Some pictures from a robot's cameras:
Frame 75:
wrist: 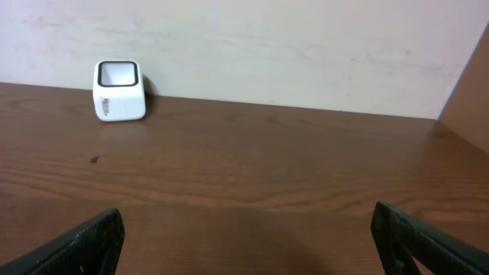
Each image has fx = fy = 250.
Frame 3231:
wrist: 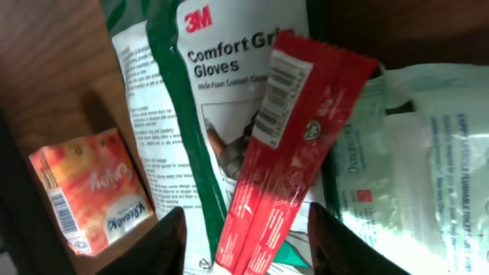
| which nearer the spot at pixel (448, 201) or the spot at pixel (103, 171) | the spot at pixel (448, 201) |
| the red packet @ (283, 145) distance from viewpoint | 9 cm |
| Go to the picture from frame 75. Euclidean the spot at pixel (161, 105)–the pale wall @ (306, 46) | 34 cm |
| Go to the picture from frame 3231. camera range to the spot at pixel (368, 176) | 9 cm |
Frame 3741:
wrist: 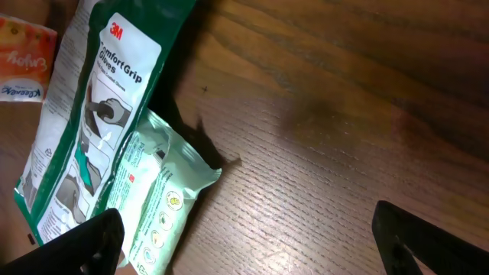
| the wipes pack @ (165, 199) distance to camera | 16 cm |
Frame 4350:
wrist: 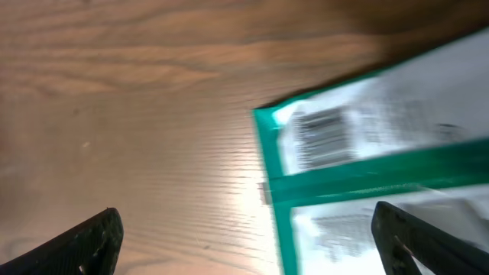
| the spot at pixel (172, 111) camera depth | 21 cm |
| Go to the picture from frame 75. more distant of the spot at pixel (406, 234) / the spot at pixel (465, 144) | the spot at pixel (465, 144) |
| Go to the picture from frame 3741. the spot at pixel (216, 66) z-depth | 16 cm |
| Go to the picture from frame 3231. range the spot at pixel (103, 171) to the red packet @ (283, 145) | 13 cm |
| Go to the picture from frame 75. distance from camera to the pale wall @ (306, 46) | 54 cm |
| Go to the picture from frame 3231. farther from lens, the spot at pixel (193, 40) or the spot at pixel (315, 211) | the spot at pixel (193, 40) |
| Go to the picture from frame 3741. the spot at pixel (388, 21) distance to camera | 12 cm |
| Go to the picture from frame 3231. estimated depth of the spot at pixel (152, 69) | 13 cm |
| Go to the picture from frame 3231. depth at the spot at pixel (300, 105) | 9 cm |
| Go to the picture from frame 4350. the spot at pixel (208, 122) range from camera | 20 cm |
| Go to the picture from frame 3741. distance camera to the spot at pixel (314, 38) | 14 cm |
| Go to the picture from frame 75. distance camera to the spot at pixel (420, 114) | 62 cm |
